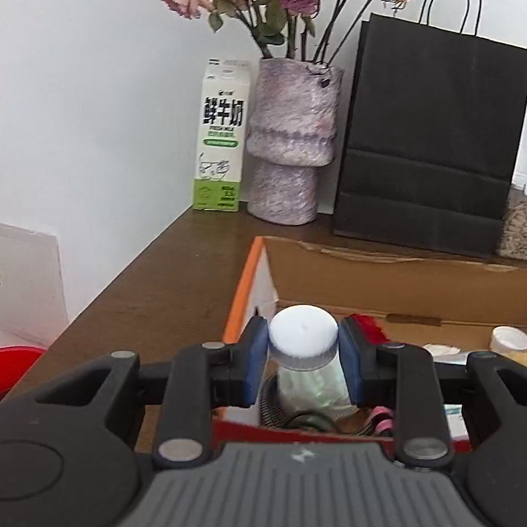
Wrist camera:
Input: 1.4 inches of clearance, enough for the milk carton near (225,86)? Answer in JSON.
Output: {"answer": false}
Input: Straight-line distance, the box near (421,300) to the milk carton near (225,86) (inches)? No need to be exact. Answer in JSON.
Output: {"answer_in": 16}
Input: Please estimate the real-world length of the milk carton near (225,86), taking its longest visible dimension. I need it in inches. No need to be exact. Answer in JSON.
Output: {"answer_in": 9}
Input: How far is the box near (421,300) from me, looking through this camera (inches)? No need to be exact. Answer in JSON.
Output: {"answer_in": 16}
